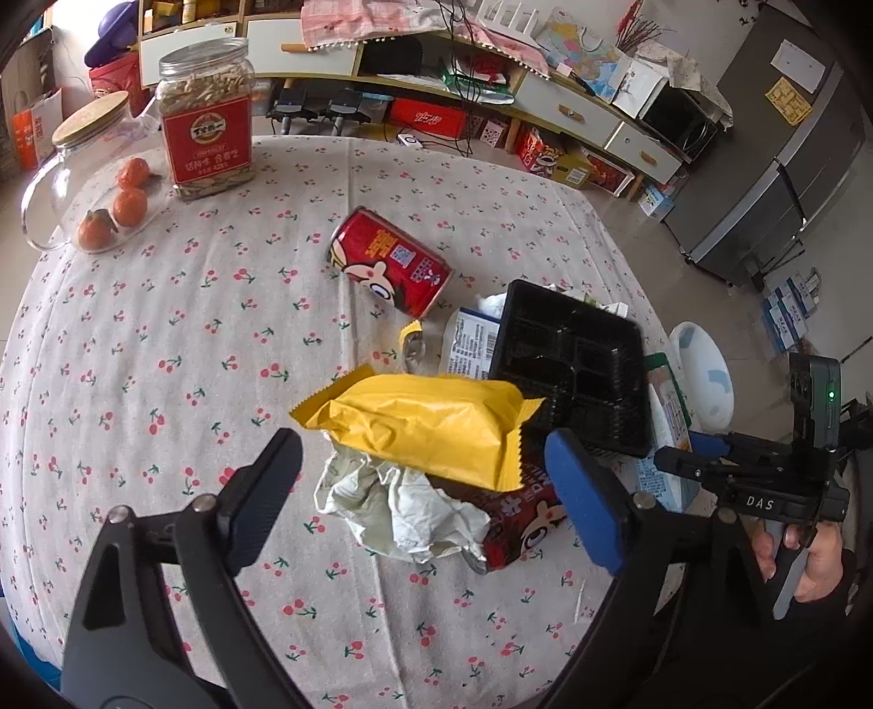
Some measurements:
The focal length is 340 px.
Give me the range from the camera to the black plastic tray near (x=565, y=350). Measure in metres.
0.223 metres.
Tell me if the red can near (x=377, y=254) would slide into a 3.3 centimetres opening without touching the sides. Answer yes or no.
No.
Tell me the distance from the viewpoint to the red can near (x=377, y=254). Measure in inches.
8.6 inches.
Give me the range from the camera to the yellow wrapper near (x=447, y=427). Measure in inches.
5.6 inches.
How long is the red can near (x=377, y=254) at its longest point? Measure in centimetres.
8.4 centimetres.
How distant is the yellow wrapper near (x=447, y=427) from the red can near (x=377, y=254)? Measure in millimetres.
130 millimetres.
